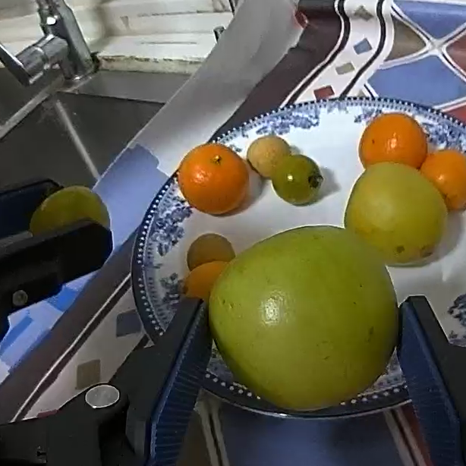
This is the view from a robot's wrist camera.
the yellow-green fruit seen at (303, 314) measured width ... 4.7 cm
